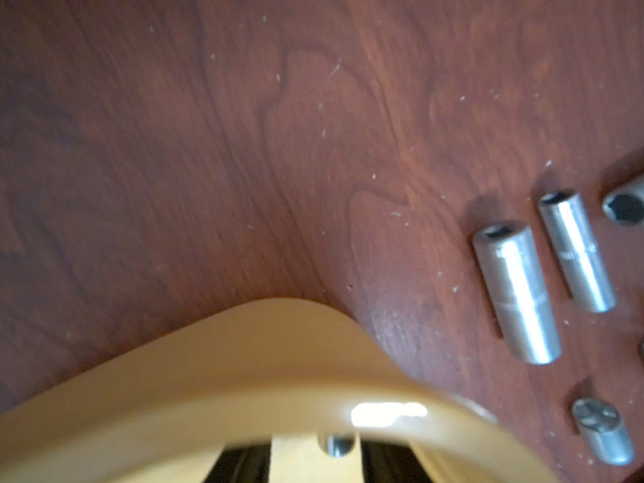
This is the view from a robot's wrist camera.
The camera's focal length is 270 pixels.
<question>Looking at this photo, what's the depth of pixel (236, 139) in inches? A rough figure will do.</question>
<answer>3 in</answer>
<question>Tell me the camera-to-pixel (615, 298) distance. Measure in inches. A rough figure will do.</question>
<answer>5 in</answer>
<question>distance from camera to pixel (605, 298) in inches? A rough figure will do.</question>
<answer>4 in</answer>
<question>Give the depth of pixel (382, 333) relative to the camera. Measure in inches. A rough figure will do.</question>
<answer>4 in</answer>
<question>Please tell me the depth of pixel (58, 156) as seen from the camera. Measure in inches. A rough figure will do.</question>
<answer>3 in</answer>
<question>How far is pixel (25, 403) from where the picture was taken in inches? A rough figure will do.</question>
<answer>3 in</answer>
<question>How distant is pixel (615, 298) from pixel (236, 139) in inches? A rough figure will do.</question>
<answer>7 in</answer>
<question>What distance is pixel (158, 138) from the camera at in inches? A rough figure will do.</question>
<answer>3 in</answer>
